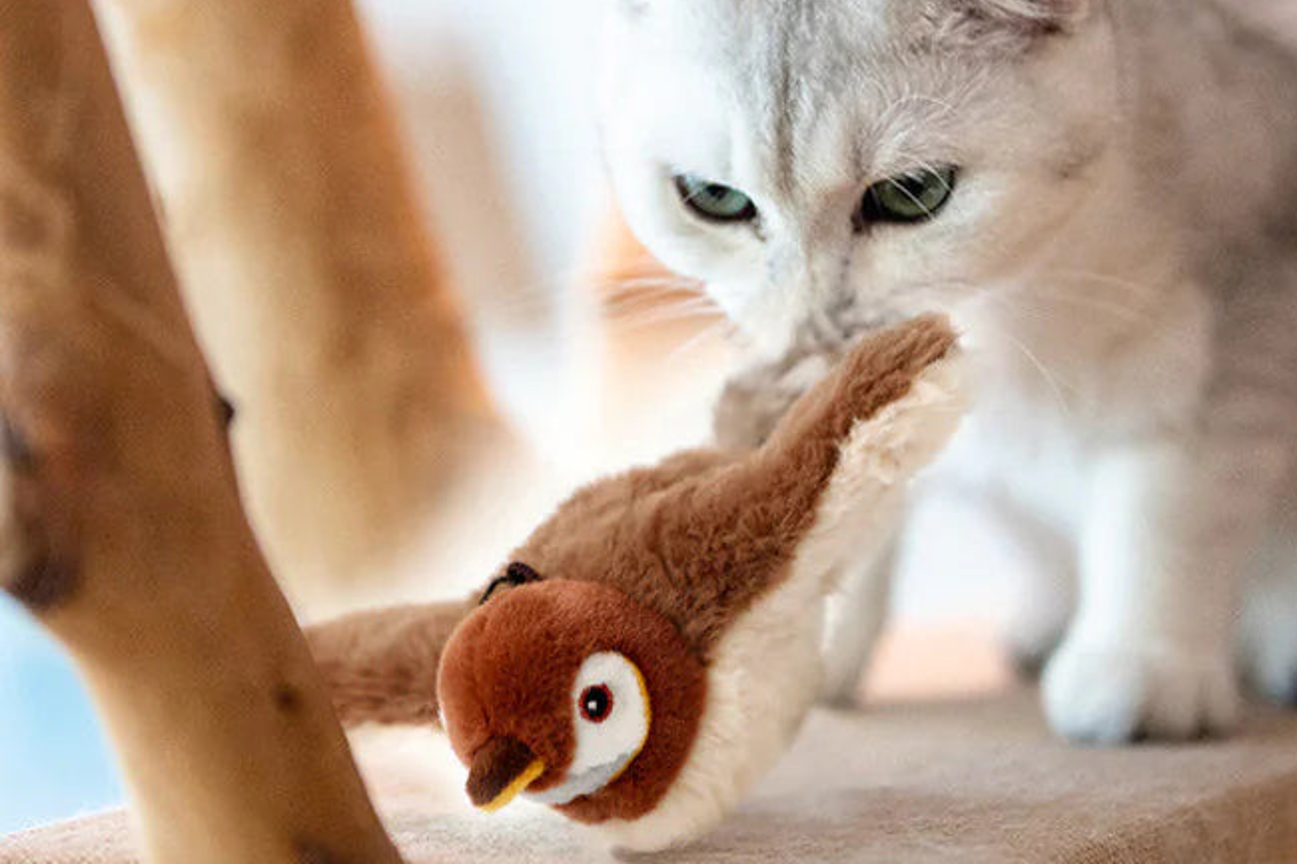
[request] Would you say the brown plush toy seen at (663, 609) or the spot at pixel (473, 451) is farther from the camera?
[reply] spot at pixel (473, 451)
[request] Depth of the spot at pixel (376, 469) from the viewer (centimeters)? Just the number.
[reply] 77.5
[request] Can you tell if the spot at pixel (855, 166) is more than 100 centimeters away from the camera? Yes or no?
[reply] no
[request] Determine the distance from the brown plush toy seen at (663, 609) to the spot at pixel (855, 166). Give it in centimeters. Just the number.
[reply] 11.8
[request] Is the gap between the camera and the spot at pixel (86, 300) smaller than 28 centimeters? Yes or no?
[reply] no
